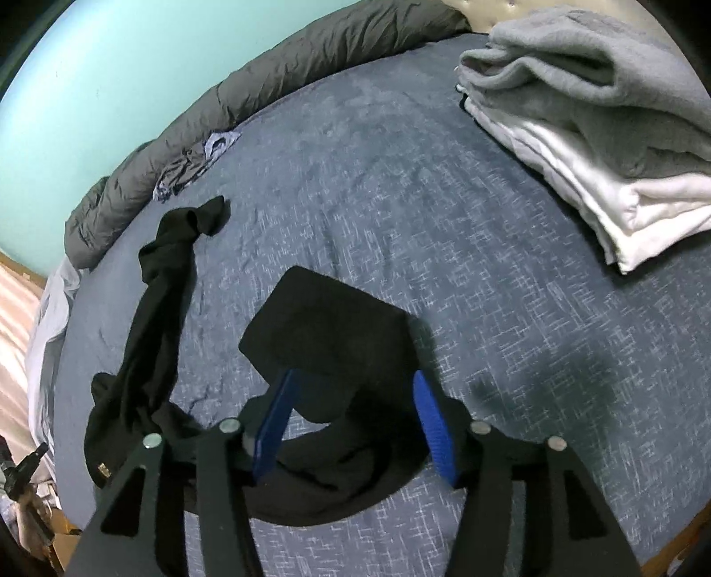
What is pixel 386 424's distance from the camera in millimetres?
190

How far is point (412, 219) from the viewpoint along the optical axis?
273 mm

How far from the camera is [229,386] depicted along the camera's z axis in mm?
281

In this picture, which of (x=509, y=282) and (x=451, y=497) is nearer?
(x=451, y=497)

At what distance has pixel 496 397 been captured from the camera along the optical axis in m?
0.180

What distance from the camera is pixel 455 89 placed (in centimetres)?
34.1

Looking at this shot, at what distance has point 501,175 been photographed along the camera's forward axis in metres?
0.249

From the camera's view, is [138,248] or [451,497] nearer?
[451,497]

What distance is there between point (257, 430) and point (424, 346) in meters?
0.170

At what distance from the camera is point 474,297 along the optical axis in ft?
0.713

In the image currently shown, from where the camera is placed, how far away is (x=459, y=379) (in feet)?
0.647

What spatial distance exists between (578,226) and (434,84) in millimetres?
390

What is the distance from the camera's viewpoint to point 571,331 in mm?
169

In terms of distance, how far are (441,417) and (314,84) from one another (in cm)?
79.7

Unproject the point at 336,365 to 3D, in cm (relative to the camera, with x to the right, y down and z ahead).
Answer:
(-1.6, 5.0, 23.5)

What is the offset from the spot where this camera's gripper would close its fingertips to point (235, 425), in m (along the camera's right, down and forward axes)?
(-0.038, 0.000, -0.056)

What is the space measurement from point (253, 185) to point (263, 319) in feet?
0.958

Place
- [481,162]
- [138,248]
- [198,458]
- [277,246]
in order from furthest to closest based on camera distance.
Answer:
[138,248] > [277,246] > [481,162] > [198,458]

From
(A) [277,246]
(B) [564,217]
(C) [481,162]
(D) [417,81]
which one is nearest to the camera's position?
(B) [564,217]

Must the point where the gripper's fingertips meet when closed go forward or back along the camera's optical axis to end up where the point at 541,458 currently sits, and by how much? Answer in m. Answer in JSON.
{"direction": "back", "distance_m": 0.071}

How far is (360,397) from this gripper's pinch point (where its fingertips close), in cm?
8.3

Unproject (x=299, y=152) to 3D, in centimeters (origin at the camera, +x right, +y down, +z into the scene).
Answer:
(-9.9, -27.8, 42.7)

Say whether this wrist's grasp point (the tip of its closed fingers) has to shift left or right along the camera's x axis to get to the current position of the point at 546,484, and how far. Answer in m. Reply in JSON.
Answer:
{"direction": "right", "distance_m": 0.050}

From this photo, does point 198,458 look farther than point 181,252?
No

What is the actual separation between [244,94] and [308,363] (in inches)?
29.67

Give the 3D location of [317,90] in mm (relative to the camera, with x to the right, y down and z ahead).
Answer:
(-94, -553, 532)

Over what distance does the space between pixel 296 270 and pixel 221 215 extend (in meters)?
0.261
